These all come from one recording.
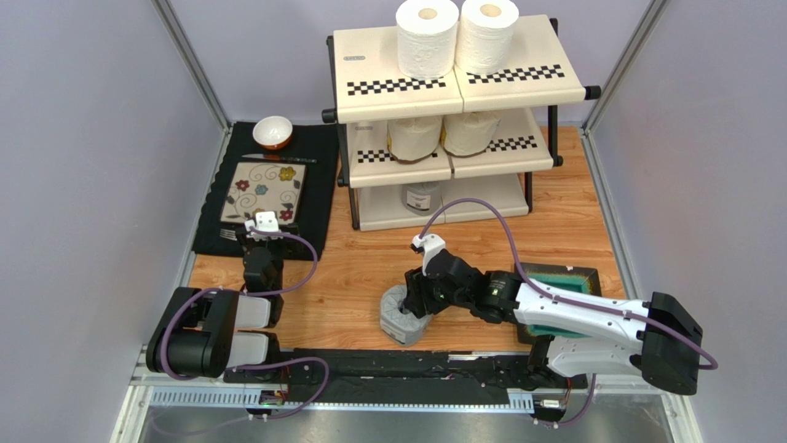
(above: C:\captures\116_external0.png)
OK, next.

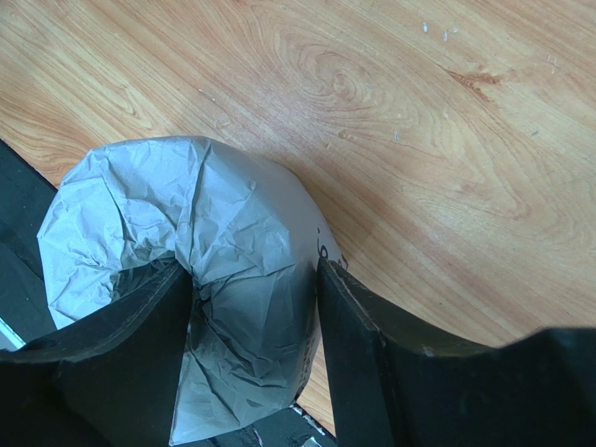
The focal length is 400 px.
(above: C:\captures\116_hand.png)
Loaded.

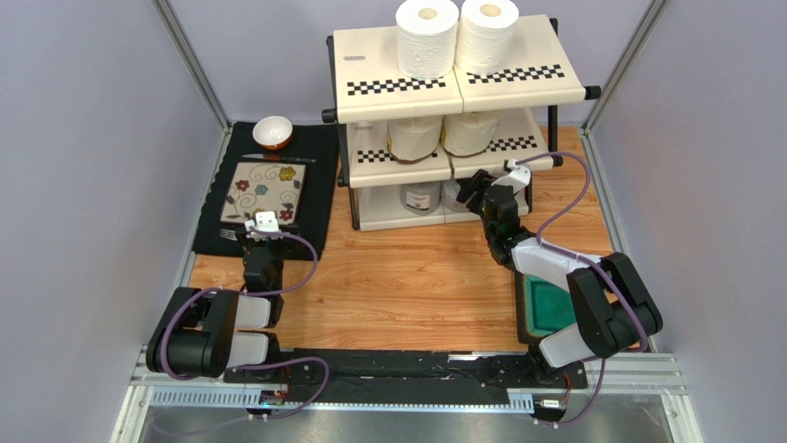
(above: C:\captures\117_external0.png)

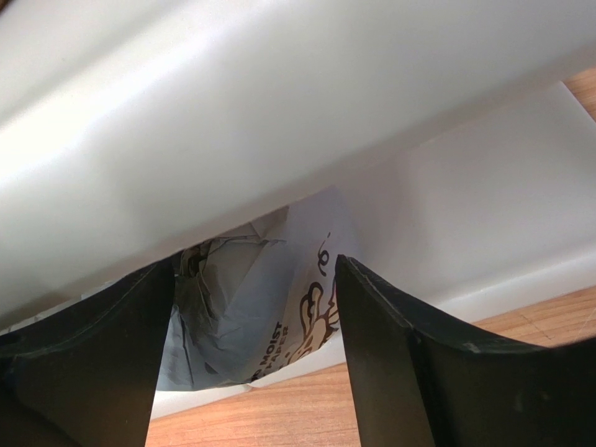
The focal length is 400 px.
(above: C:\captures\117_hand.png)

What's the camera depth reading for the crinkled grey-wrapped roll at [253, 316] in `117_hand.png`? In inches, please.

Maybe 5.3 inches.

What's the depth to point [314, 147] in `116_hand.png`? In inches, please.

Close to 8.8 inches.

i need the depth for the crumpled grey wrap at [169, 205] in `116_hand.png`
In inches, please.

Around 4.9 inches.

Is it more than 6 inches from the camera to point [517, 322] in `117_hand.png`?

Yep.

